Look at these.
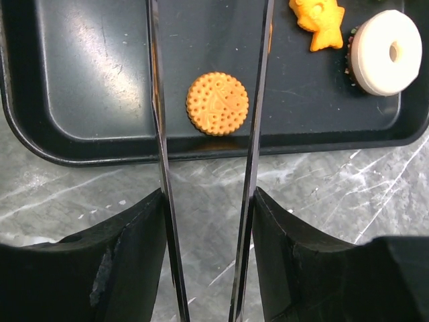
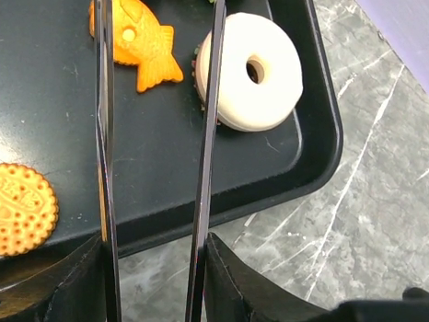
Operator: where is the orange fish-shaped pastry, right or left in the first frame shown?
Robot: right
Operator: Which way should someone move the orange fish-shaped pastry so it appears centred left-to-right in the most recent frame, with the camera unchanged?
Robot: right
